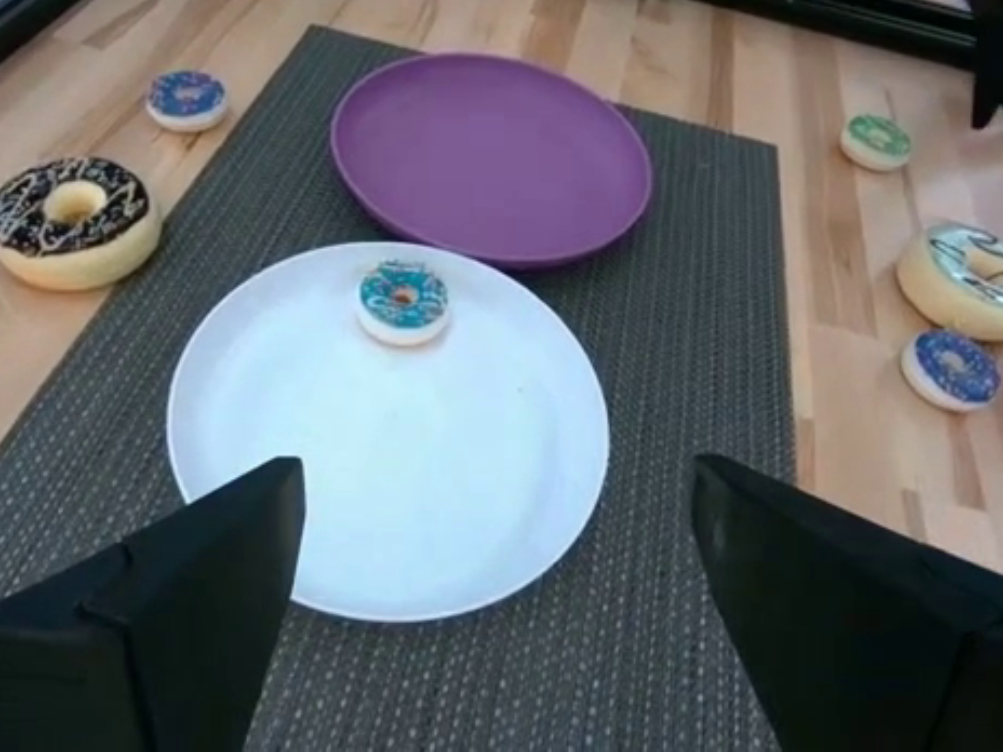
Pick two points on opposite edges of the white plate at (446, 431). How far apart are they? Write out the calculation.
True span ≈ 19.3 cm
Edges: (240, 287), (546, 568)
Apparent span = √((546 − 240)² + (568 − 287)²) = 415 px
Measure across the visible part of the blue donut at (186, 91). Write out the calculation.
True span ≈ 4.5 cm
Edges: (150, 94), (223, 94)
Apparent span = 223 − 150 = 73 px
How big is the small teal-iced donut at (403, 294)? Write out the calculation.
True span ≈ 4.5 cm
Edges: (359, 302), (448, 302)
Apparent span = 448 − 359 = 89 px
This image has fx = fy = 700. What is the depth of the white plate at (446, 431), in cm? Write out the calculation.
Depth = focal length × true span ÷ apparent span = 700 × 19.3 ÷ 415 = 32.6 cm
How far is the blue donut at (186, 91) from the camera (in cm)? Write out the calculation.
Depth = focal length × true span ÷ apparent span = 700 × 4.5 ÷ 73 = 43.2 cm
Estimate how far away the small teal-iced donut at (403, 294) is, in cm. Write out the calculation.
Depth = focal length × true span ÷ apparent span = 700 × 4.5 ÷ 89 = 35.4 cm
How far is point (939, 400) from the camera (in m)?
0.378
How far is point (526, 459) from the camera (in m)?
0.327
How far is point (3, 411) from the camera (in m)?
0.314
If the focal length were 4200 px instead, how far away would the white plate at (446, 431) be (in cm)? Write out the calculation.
Depth = focal length × true span ÷ apparent span = 4200 × 19.3 ÷ 415 = 195.3 cm
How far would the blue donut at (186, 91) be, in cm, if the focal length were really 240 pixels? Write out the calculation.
Depth = focal length × true span ÷ apparent span = 240 × 4.5 ÷ 73 = 14.8 cm
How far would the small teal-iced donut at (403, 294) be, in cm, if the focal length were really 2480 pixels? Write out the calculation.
Depth = focal length × true span ÷ apparent span = 2480 × 4.5 ÷ 89 = 125.4 cm
